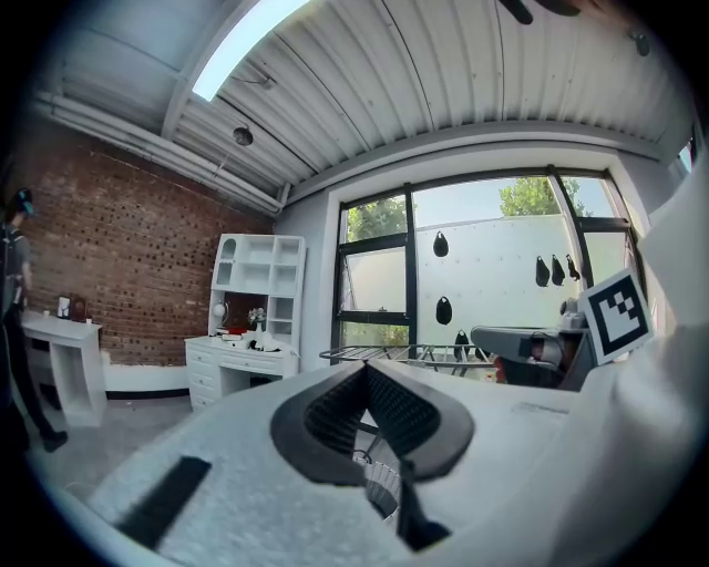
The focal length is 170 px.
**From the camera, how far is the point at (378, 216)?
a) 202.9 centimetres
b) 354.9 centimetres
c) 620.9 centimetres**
a

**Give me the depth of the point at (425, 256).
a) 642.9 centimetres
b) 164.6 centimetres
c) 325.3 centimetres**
b

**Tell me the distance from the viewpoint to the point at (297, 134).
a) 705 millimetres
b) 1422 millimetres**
b

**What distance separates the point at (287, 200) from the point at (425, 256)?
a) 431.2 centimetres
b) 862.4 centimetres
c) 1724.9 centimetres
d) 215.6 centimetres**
d

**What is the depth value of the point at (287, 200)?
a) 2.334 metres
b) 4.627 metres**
a

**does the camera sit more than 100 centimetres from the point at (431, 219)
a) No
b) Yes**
b

